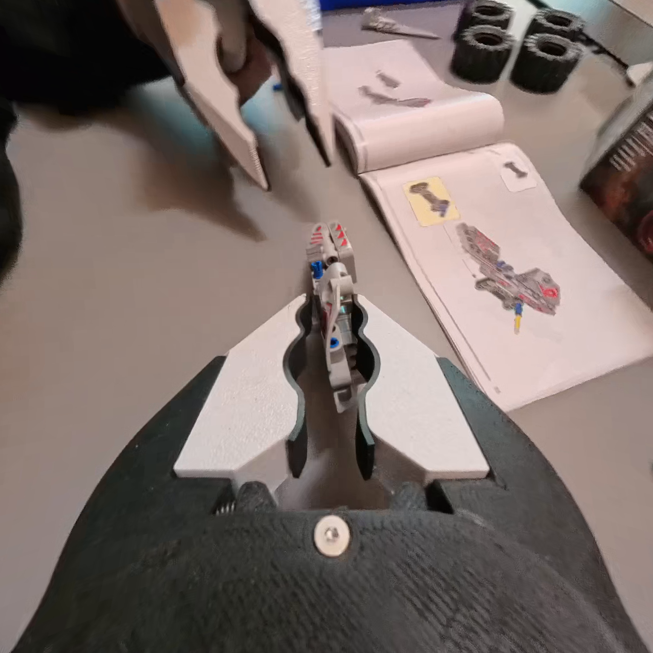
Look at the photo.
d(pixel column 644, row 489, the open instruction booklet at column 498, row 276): 129 millimeters
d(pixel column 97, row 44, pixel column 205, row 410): 313 millimeters
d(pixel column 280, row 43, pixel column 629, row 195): 246 millimeters
